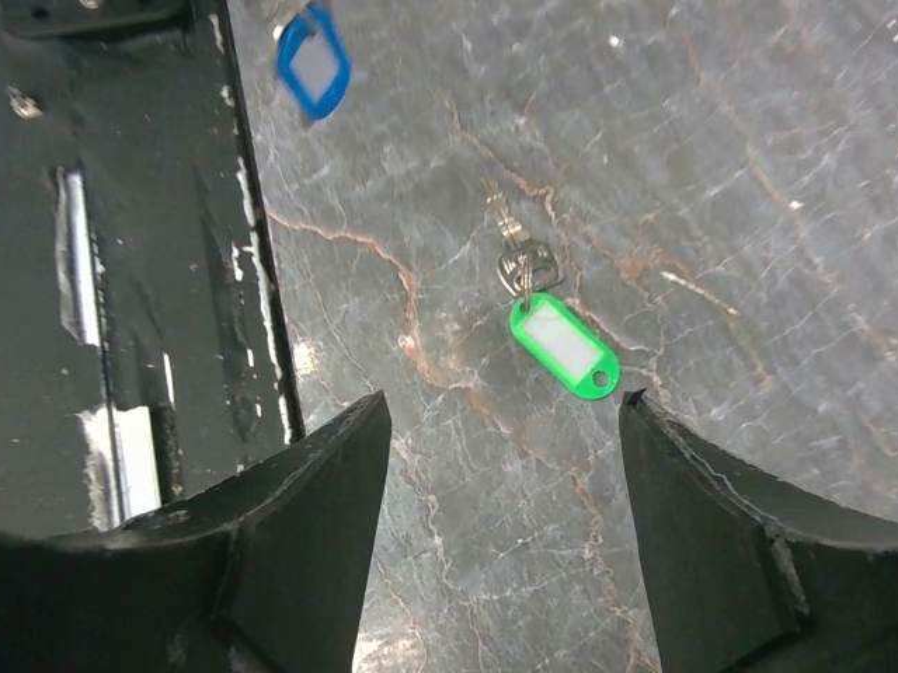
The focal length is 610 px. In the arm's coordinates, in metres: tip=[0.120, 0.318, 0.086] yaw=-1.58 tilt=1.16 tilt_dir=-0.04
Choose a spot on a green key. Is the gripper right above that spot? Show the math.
Green key: pixel (556, 337)
Where the gripper would land: (492, 438)
Gap right in the picture ≈ 0.024 m
Gap up in the picture ≈ 0.037 m
Picture right, in the arm's axes = (cos(yaw), sin(yaw)) = (cos(-1.58), sin(-1.58)) = (-0.009, -1.000)
Picture up, in the arm's axes = (-sin(yaw), cos(yaw)) = (1.000, -0.009)
Move = gap right × picture right + gap up × picture up = 0.024 × (-0.009, -1.000) + 0.037 × (1.000, -0.009) = (0.037, -0.024) m
Goal = tip + move = (0.120, 0.318) + (0.037, -0.024) = (0.157, 0.294) m
Length of the move = √(0.037² + (-0.024)²) = 0.044 m
Lined up (within 0.02 m)? 0.044 ≥ 0.02, so no
